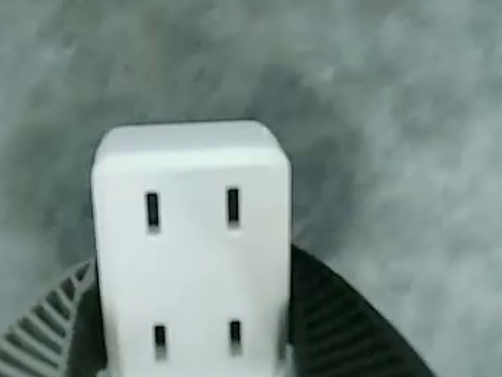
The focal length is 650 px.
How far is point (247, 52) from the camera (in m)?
0.11
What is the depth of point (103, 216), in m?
0.09
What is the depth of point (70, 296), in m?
0.11
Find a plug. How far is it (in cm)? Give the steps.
Pixel: (190, 196)
Edges: (100, 284), (289, 284)
Span in the image = 289 - 100 = 189 px
Real span ≈ 2.8 cm
Depth = focal length · real span / span in the image = 650 · 2.8 / 189 = 9.6 cm
